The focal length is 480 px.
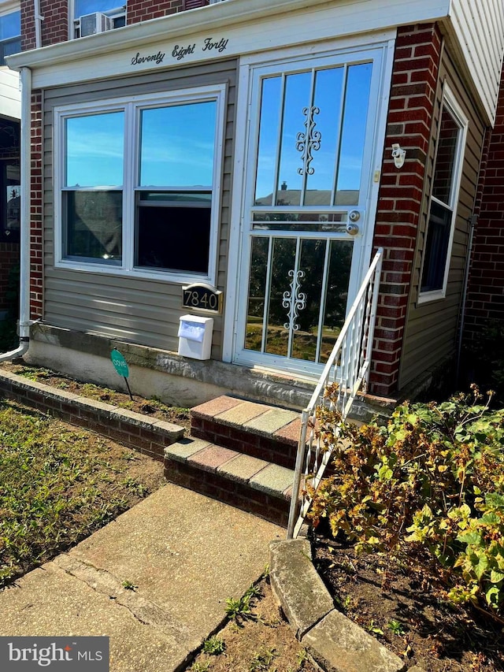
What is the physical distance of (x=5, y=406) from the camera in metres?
4.77

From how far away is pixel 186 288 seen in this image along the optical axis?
14.1 feet

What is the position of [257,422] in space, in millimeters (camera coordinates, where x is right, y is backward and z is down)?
(36, -3426, 616)

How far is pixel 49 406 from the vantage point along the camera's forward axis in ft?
14.9

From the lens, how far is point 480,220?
5590 mm

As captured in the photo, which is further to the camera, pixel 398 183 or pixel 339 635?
pixel 398 183

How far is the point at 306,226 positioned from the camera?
12.1 feet

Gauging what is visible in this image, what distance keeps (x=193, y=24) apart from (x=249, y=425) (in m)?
3.22

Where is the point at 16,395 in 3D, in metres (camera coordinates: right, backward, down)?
(-2.37, -4.86, 0.60)

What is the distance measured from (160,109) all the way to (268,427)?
305 centimetres

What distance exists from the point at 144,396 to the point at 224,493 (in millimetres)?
1774

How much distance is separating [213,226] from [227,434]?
1785 mm

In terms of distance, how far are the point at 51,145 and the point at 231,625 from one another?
4.96m

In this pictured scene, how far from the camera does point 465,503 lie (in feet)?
7.50

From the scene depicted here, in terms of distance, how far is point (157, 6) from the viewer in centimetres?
456

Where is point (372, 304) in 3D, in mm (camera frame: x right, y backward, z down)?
(849, -3408, -223)

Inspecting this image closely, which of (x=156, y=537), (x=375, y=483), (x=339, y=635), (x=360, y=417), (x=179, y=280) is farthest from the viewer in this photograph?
(x=179, y=280)

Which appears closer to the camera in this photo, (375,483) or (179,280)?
(375,483)

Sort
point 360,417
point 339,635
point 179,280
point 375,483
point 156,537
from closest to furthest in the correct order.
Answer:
1. point 339,635
2. point 375,483
3. point 156,537
4. point 360,417
5. point 179,280

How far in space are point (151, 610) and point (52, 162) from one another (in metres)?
4.64

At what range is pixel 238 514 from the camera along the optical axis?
10.1 ft

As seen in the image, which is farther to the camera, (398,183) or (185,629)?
(398,183)

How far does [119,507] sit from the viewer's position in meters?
3.13
